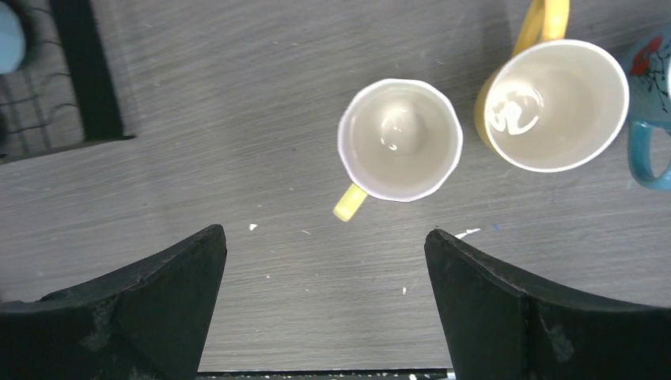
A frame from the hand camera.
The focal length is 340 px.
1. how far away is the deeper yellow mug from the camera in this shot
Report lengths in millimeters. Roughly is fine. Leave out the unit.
282
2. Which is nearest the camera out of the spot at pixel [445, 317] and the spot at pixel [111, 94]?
spot at pixel [445, 317]
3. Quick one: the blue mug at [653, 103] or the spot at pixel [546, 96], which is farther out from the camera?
spot at pixel [546, 96]
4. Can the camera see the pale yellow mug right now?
Yes.
